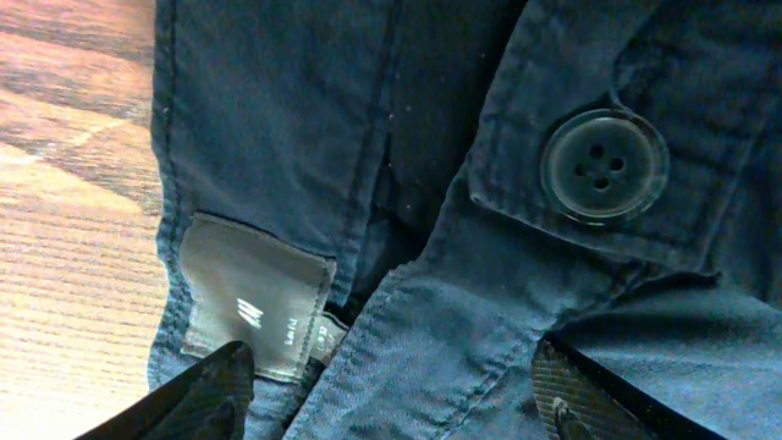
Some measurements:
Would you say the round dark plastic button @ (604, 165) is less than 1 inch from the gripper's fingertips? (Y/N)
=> N
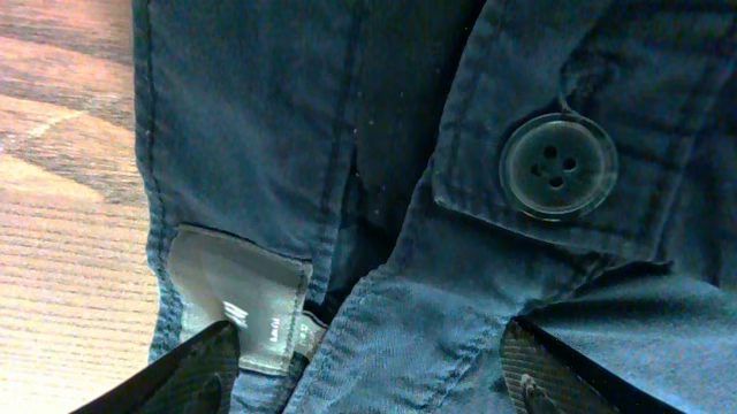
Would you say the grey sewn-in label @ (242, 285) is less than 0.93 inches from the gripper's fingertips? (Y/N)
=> N
